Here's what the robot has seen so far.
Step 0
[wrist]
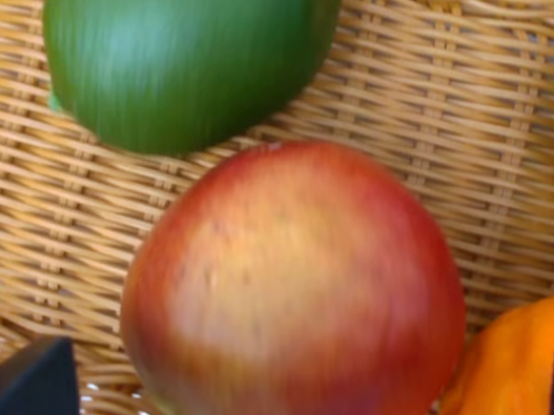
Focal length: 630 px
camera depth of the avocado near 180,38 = 6.0 in
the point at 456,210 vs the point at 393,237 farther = The point at 456,210
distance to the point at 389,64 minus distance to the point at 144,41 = 2.4 in
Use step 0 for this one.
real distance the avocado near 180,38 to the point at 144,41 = 0.3 in
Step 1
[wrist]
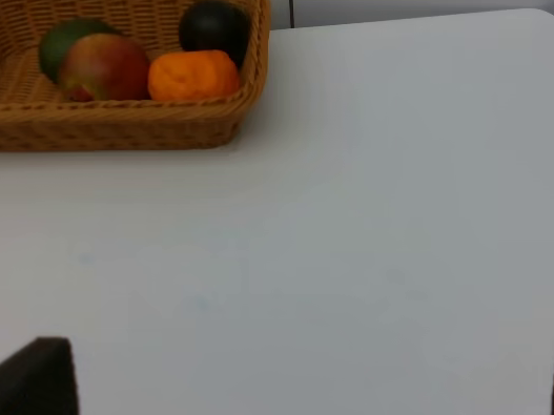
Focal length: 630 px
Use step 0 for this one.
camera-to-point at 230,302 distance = 4.9 in
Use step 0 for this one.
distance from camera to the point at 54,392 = 4.3 in
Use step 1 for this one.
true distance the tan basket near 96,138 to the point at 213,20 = 5.7 in
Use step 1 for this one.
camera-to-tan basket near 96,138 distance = 21.1 in
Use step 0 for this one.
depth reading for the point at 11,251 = 8.5 in
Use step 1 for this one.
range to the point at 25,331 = 17.4 in
